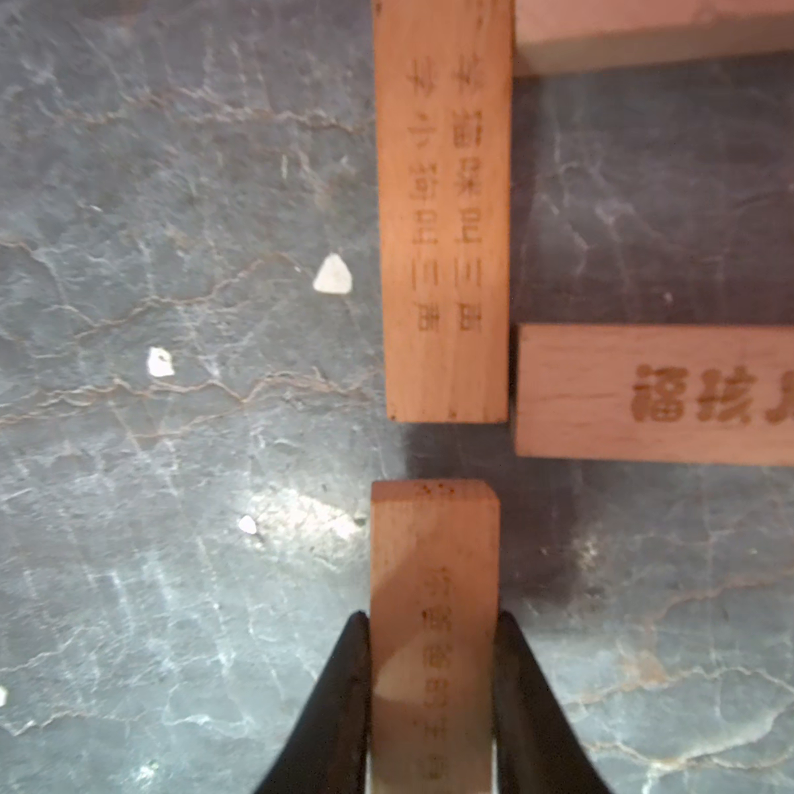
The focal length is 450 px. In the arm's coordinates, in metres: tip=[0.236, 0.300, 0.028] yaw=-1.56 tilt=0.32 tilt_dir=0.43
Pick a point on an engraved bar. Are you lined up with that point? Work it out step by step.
Engraved bar: pixel (441, 206)
Spot straight below the gripper: (429, 644)
Offset right in the picture ≈ 0.001 m
Offset up in the picture ≈ 0.083 m
Picture right, in the arm's axes = (cos(yaw), sin(yaw)) = (cos(-1.56), sin(-1.56)) = (0.011, -1.000)
Picture up, in the arm's axes = (-sin(yaw), cos(yaw)) = (1.000, 0.011)
Move = offset right * picture right + offset up * picture up = 0.001 * (0.011, -1.000) + 0.083 * (1.000, 0.011) = (0.083, 0.000) m
Target = tip + move = (0.236, 0.300) + (0.083, 0.000) = (0.319, 0.300) m
Distance to move = sqrt(0.083^2 + 0.000^2) = 0.083 m
Lined up (within 0.02 m)? 0.083 >= 0.02, so no
